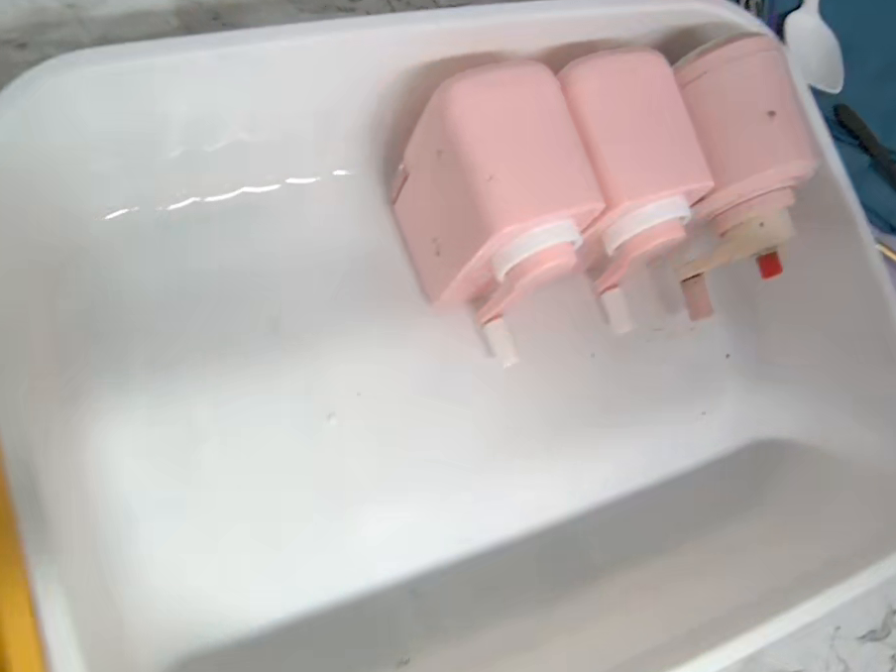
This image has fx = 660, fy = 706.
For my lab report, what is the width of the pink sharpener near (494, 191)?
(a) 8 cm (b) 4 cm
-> (a) 8 cm
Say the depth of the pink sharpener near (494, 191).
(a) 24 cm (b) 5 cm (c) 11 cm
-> (a) 24 cm
